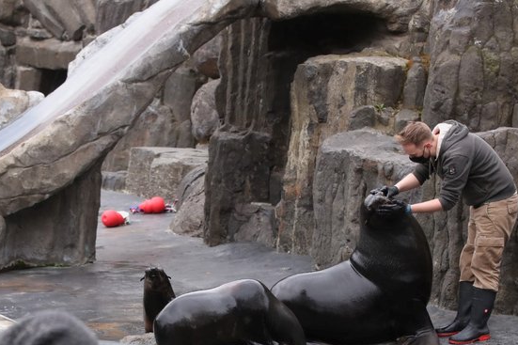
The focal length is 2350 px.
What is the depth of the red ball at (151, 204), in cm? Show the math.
Endpoints: (136, 209), (166, 206)
Real span ≈ 38.3 cm
Span in the image = √((166 − 136)² + (209 − 206)²) = 30 px
Distance from the camera = focal length × real span / span in the image = 2350 × 38.3 / 30 = 3000.2 cm
